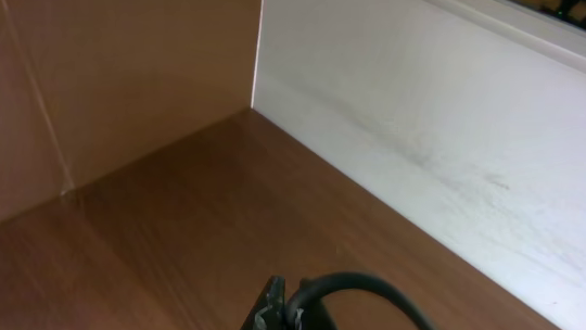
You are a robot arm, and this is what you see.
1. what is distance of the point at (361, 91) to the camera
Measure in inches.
It's 24.8 in away.
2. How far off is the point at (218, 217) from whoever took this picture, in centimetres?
About 60.6 cm.
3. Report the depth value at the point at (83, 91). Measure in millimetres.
About 508 mm from the camera.
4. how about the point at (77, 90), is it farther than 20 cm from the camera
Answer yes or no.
Yes
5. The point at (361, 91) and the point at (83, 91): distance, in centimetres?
Estimated: 44.1 cm.
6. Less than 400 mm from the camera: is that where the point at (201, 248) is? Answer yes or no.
No
